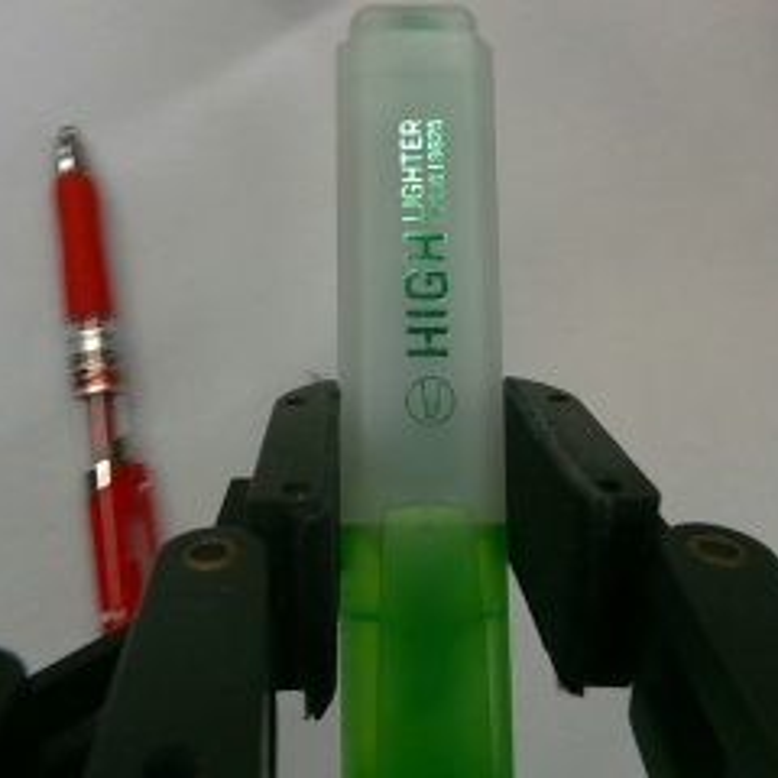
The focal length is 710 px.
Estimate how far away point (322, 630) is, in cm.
7.5
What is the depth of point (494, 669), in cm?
8.2
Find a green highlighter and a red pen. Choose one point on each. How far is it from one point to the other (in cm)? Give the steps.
Green highlighter: pixel (423, 487), depth ~ 8.5 cm
Red pen: pixel (118, 478), depth ~ 16.0 cm
Difference across the image ~ 6.4 cm
Depth difference = 16.0 - 8.5 = 7.5 cm
Total distance = sqrt(difference across the image**2 + depth difference**2) = sqrt(6.4**2 + 7.5**2) = 9.9 cm
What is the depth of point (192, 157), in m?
0.194
